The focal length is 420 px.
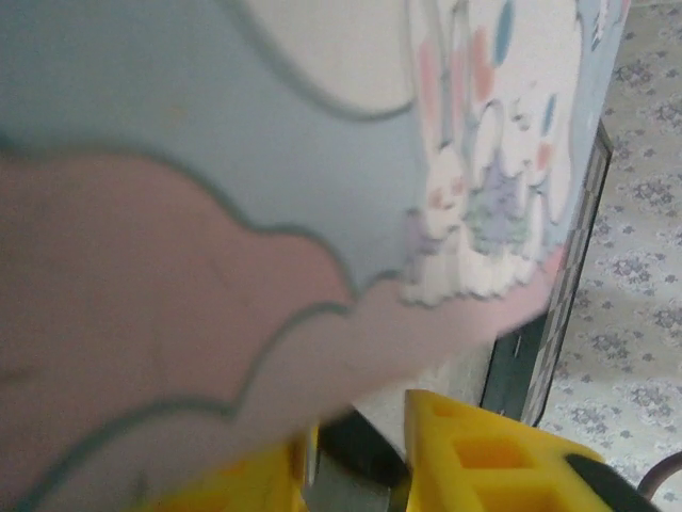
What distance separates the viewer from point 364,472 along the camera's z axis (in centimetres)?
9.6

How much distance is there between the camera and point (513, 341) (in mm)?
407

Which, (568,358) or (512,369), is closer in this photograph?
(512,369)

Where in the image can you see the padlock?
(357, 453)

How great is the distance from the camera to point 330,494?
3.54 inches

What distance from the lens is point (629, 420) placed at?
0.558 m

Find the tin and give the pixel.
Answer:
(266, 160)

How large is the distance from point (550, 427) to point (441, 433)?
0.651 m

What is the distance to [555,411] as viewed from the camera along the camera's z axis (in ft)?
1.983

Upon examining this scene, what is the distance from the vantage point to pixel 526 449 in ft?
0.213

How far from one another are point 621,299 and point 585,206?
0.768ft

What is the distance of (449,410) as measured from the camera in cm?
7.9

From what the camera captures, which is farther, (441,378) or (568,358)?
(568,358)

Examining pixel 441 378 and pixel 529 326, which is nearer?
pixel 441 378

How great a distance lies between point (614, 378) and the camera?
22.49 inches

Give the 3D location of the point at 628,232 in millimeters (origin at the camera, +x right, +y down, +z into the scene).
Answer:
(408, -34, 583)

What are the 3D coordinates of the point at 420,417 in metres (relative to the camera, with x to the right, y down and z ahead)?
(0.015, 0.029, 0.075)

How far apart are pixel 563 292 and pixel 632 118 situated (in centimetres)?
34.6

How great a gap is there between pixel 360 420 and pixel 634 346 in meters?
0.616
